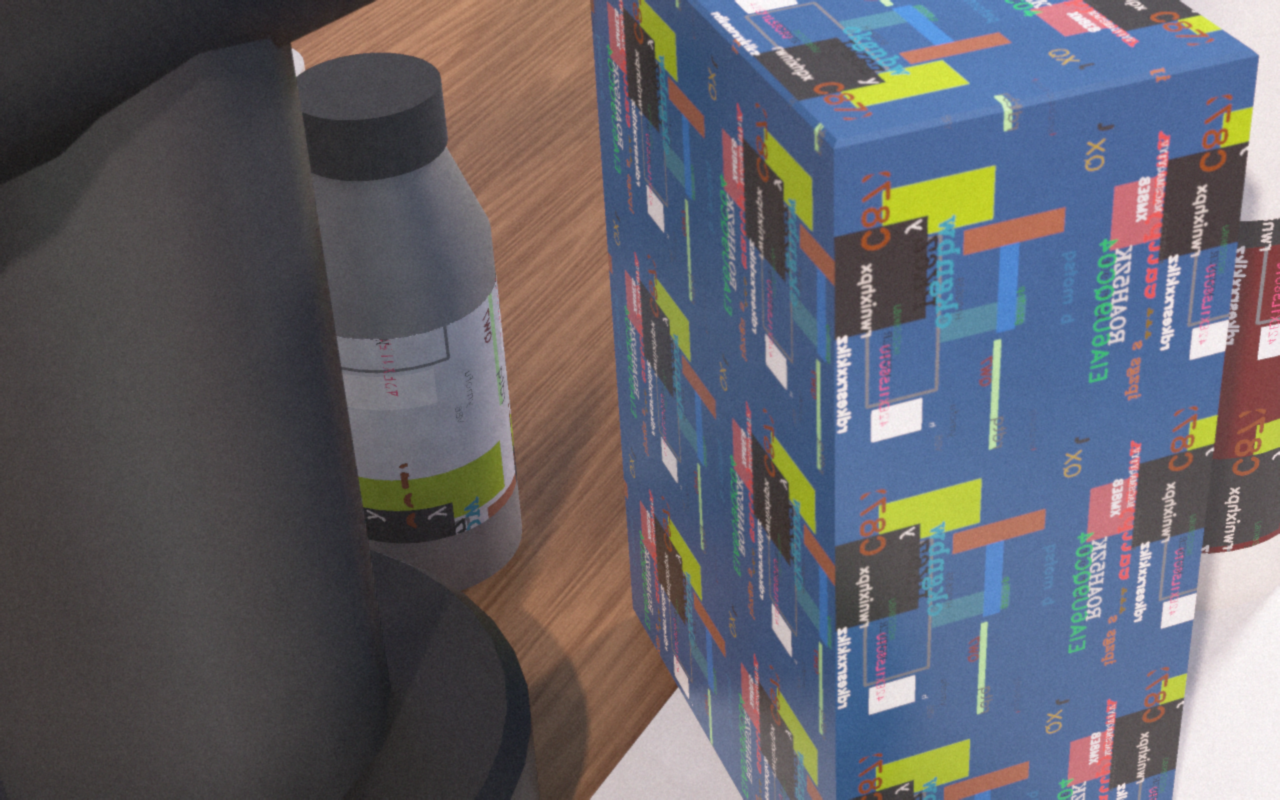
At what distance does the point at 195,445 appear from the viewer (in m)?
0.310

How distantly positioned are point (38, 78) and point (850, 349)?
0.115 meters

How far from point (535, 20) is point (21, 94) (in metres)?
0.464

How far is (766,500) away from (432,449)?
0.113 meters

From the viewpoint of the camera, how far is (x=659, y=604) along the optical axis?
0.430 m

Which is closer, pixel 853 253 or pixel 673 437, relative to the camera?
pixel 853 253

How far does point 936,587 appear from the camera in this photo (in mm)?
332

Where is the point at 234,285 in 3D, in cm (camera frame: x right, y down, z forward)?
(-5.7, -1.6, 30.3)

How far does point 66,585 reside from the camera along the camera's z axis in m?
0.318

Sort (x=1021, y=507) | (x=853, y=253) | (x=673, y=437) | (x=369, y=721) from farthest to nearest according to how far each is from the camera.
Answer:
(x=673, y=437), (x=369, y=721), (x=1021, y=507), (x=853, y=253)

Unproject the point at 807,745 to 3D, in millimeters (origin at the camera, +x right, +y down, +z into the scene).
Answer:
(28, 57, 357)

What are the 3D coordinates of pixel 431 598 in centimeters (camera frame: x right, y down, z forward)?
(-3.9, 3.7, 40.5)

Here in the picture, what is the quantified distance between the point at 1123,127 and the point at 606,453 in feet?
0.732

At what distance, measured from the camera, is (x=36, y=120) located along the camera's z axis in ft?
0.867

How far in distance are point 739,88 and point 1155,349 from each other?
74 millimetres

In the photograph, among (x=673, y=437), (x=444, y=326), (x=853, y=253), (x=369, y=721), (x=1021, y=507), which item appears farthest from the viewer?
(x=444, y=326)

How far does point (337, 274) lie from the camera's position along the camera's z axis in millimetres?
419

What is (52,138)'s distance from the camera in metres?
0.273

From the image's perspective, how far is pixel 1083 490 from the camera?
1.091 feet

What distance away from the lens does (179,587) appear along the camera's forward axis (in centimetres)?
32.1

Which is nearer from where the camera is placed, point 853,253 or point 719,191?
point 853,253

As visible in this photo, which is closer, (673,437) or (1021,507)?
(1021,507)

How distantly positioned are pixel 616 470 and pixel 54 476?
0.206 meters
